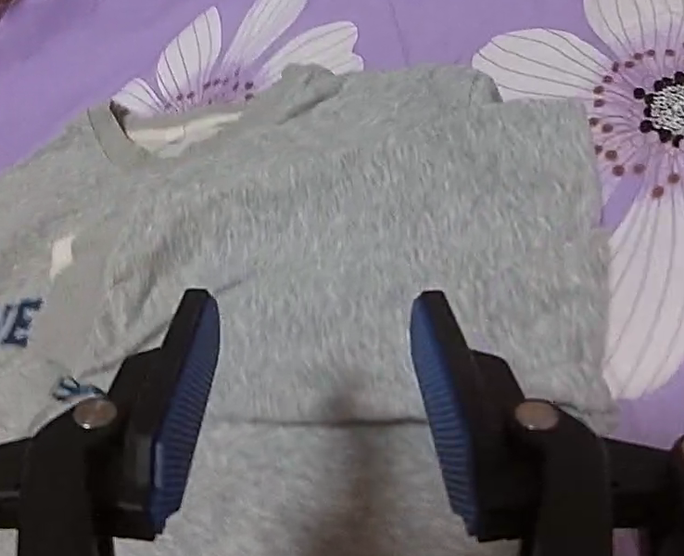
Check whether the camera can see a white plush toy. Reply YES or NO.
NO
Find the small grey sweatshirt. Give the pixel, then the depth in mm.
column 316, row 226, 262 millimetres
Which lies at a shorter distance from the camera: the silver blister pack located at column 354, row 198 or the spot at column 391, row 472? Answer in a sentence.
I don't see the silver blister pack anywhere in the frame.
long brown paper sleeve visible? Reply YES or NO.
NO
